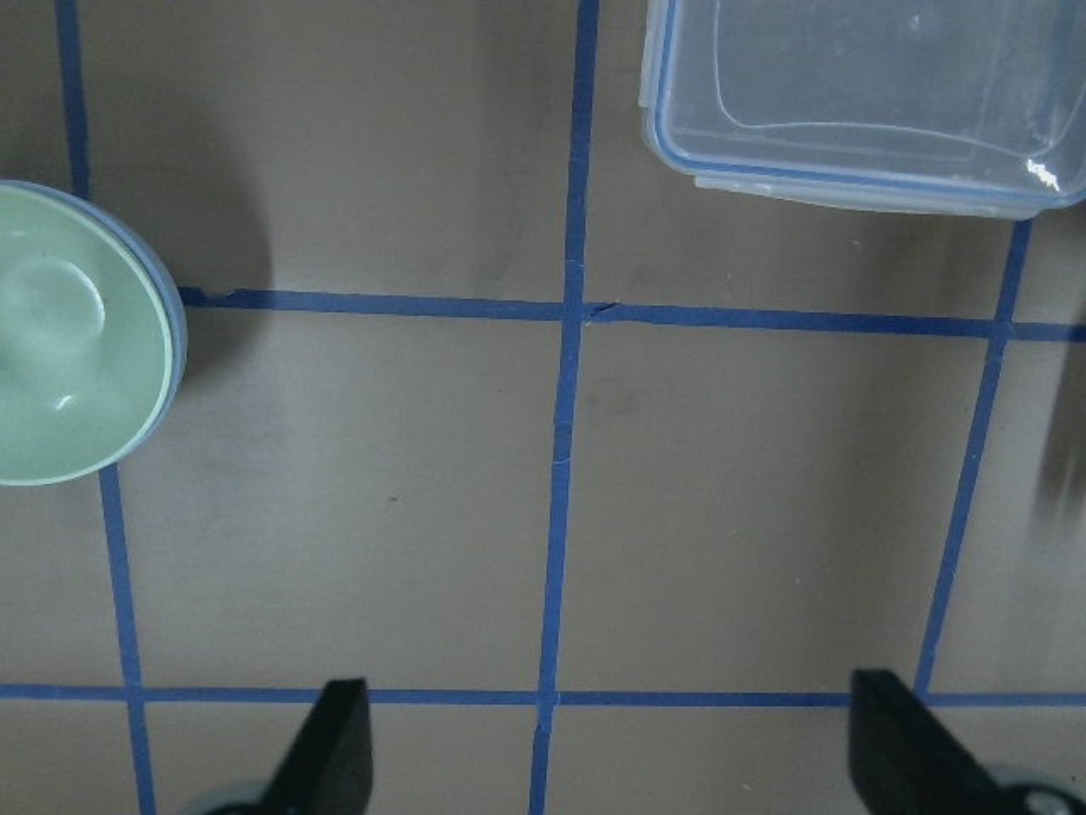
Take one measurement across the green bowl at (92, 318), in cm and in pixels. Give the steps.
Real span ~ 12.1 cm
Edges: (92, 206), (92, 471)
Span in the image = 471 - 206 = 265 px
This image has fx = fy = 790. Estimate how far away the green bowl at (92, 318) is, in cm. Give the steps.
Depth = focal length * real span / span in the image = 790 * 12.1 / 265 = 36.1 cm
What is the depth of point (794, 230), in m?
0.41
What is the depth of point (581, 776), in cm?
50.6
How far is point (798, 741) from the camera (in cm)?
50.7
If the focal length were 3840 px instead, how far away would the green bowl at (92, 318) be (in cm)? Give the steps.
Depth = focal length * real span / span in the image = 3840 * 12.1 / 265 = 175.3 cm
